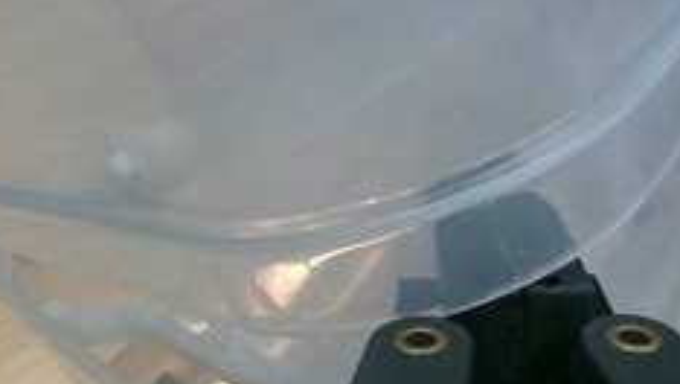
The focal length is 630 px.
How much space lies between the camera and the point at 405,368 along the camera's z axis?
2.86 inches

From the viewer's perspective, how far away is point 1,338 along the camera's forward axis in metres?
0.28

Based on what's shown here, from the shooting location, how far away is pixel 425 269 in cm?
9.1

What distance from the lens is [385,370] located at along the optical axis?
7.2 cm

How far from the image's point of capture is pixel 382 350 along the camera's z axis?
76 mm

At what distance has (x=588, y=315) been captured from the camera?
8.4 centimetres
